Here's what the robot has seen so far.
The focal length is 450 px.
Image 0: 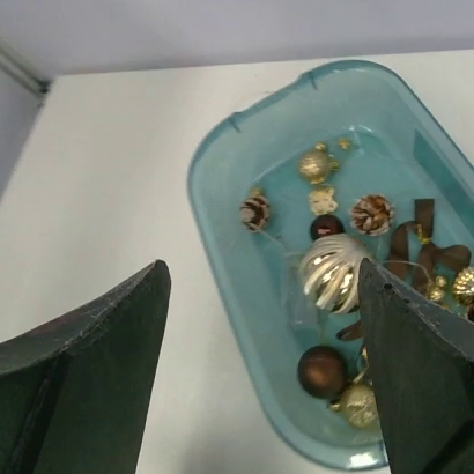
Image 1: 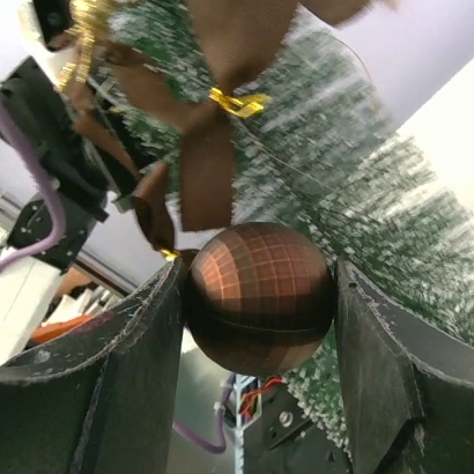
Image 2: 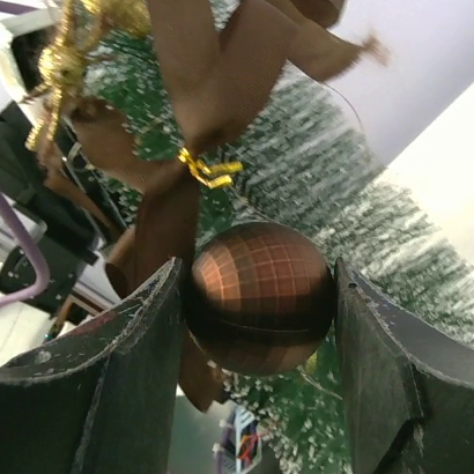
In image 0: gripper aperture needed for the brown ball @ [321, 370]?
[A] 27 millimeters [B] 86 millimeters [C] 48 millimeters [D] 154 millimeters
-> C
